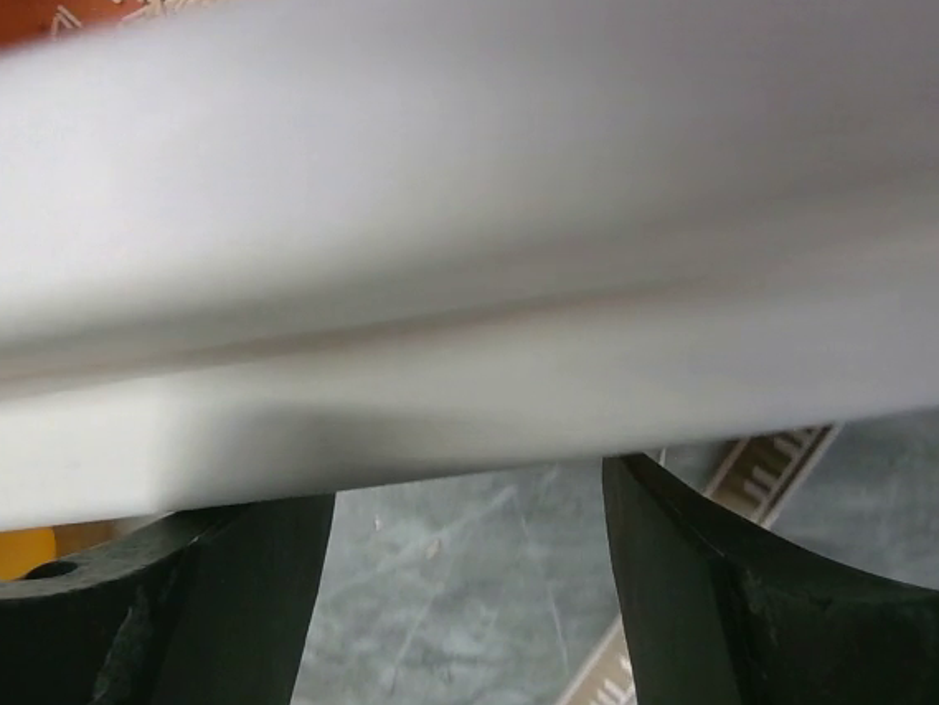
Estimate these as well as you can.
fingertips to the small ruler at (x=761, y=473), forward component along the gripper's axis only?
0.7in or so.
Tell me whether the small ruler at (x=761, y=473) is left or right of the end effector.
Looks like right.
